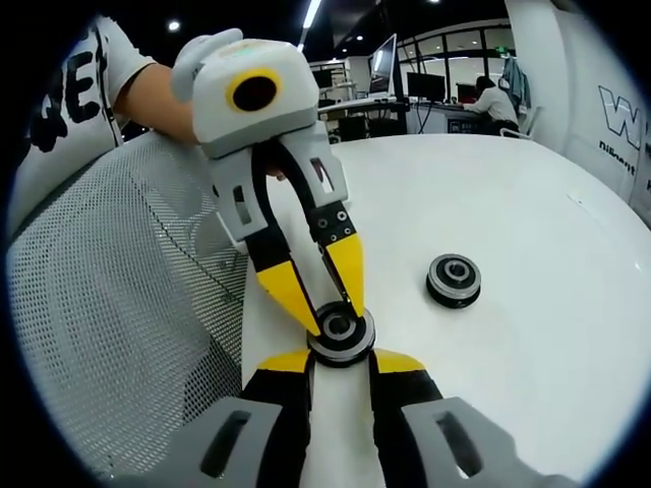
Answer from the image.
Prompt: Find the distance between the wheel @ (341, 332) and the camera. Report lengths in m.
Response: Around 0.12 m

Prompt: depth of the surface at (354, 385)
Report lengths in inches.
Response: Around 4 in

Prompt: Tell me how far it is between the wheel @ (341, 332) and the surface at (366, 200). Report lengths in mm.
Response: Around 189 mm

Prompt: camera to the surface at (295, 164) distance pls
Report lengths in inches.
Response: Around 5 in

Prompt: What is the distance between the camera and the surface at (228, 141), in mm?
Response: Around 105 mm

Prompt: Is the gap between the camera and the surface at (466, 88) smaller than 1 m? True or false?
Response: False

